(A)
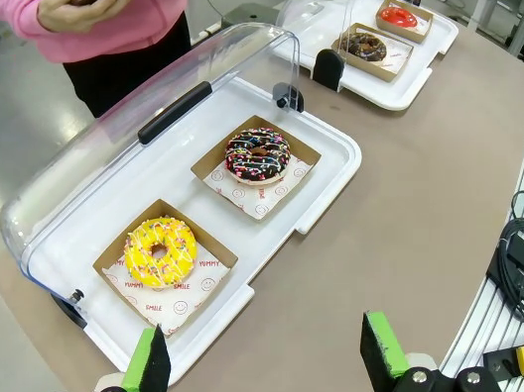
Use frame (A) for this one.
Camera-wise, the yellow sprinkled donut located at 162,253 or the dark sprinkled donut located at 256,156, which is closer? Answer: The yellow sprinkled donut
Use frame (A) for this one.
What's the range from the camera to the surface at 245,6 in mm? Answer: 1577 millimeters
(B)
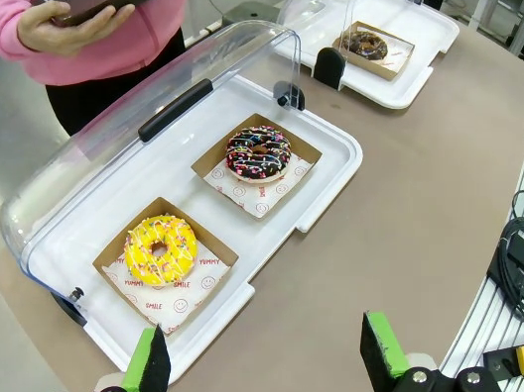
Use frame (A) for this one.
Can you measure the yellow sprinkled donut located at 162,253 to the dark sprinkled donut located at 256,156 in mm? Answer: 187 millimeters
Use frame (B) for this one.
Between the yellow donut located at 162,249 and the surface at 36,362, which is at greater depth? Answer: The surface at 36,362
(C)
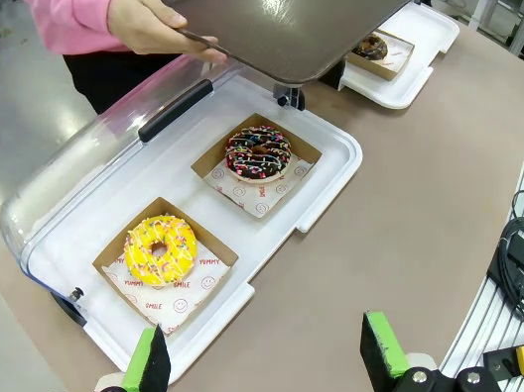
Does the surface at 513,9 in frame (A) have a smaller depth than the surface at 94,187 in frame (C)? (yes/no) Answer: No
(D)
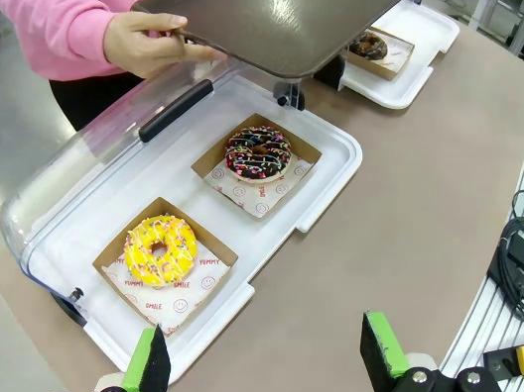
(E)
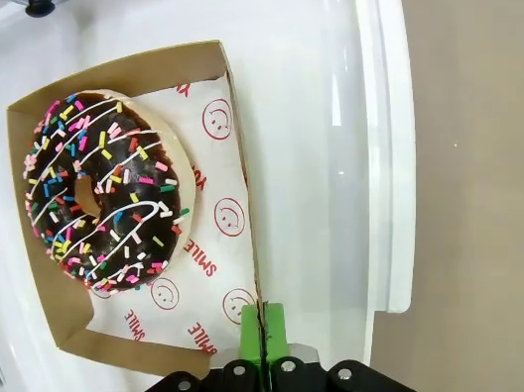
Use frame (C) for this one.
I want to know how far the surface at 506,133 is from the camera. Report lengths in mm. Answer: 605 millimeters
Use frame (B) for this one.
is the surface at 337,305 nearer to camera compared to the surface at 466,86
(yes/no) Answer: Yes
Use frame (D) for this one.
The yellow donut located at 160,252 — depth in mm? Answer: 434 millimeters
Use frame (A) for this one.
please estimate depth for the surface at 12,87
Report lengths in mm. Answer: 2036 millimeters
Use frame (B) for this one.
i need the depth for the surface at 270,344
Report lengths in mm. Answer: 405 millimeters
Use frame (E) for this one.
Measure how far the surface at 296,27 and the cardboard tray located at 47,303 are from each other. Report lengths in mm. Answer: 186 millimeters
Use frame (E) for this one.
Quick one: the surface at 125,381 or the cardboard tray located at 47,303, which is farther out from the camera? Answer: The surface at 125,381
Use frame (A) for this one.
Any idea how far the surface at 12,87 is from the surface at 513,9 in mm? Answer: 4717 millimeters
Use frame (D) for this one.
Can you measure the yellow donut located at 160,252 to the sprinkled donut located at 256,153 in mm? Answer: 188 millimeters
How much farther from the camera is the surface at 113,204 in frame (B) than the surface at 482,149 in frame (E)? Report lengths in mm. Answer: 350 millimeters
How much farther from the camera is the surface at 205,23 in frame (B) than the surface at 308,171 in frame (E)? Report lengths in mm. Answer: 2128 millimeters
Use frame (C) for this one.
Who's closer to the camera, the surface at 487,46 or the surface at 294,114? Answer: The surface at 294,114
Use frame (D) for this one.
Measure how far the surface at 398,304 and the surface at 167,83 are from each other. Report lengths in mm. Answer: 388 millimeters
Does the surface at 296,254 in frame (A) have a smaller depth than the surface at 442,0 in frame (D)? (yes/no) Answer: Yes
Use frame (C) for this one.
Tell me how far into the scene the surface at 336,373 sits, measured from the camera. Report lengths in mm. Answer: 387 millimeters
